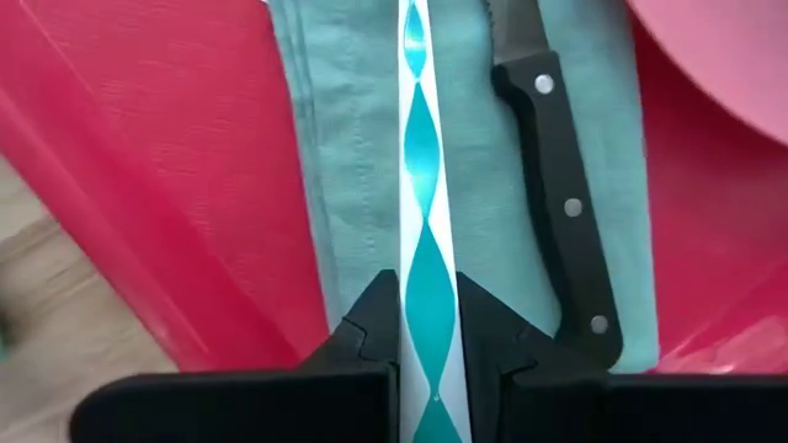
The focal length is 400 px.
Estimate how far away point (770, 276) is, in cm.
16.3
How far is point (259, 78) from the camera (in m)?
0.12
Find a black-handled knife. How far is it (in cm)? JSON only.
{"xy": [530, 85], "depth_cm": 12.6}
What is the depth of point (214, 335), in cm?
11.7
